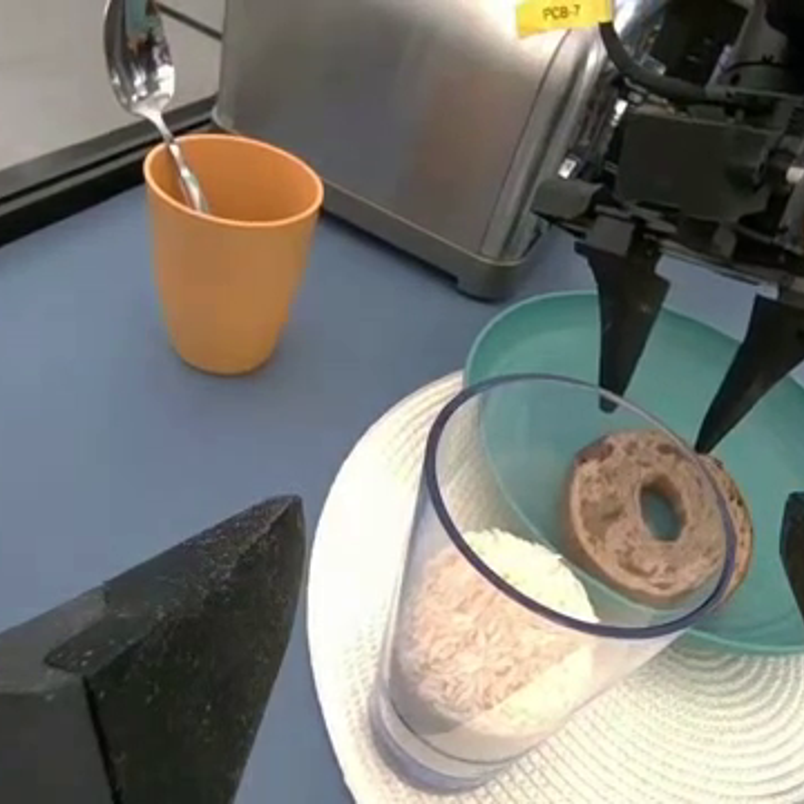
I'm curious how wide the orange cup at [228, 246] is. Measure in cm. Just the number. 7.3
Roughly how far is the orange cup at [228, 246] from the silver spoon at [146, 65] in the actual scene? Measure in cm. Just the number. 8.5
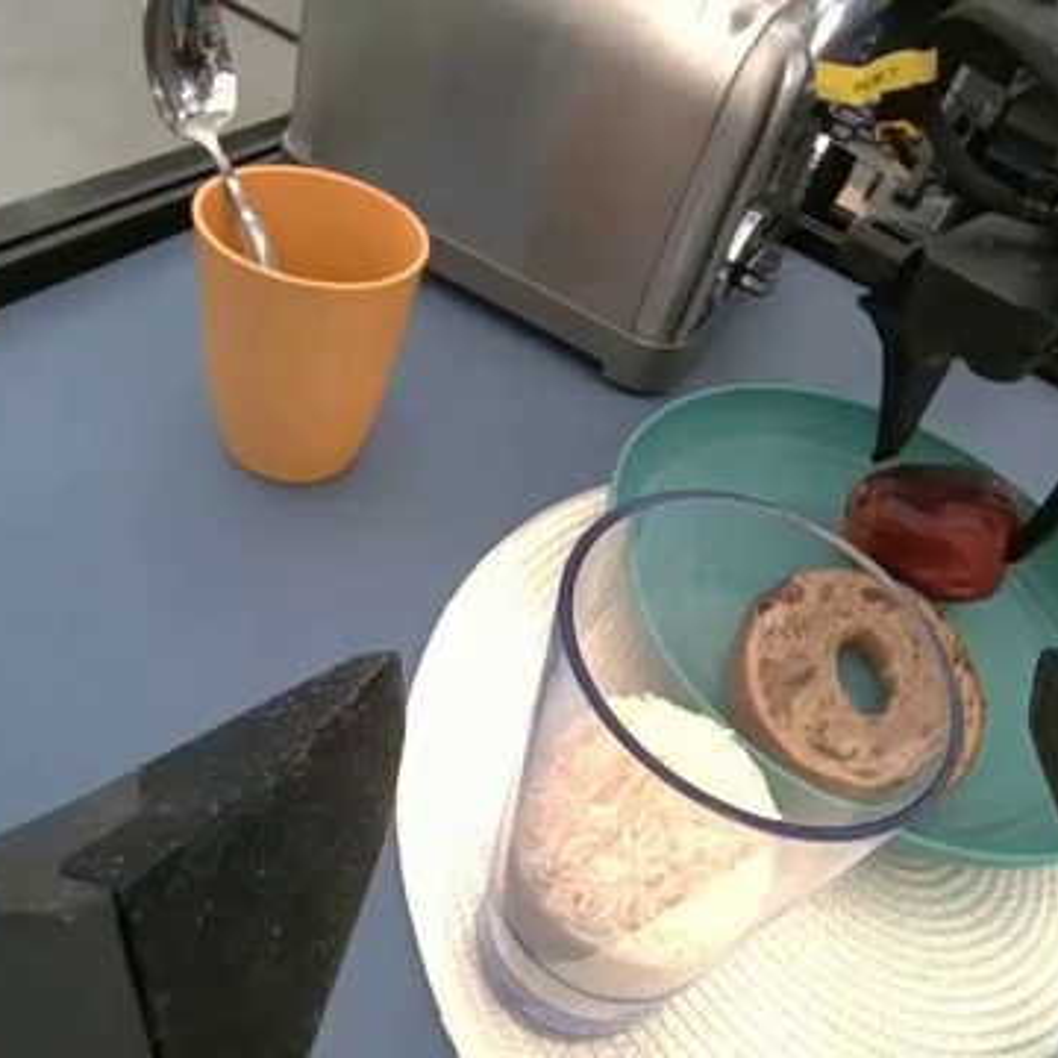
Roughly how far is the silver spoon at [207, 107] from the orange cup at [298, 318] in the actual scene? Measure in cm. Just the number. 7.8
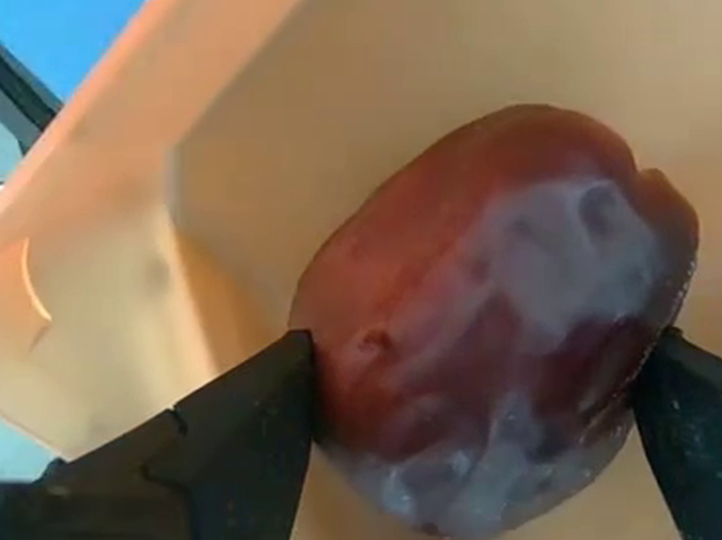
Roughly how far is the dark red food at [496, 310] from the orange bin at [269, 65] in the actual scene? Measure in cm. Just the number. 8.4
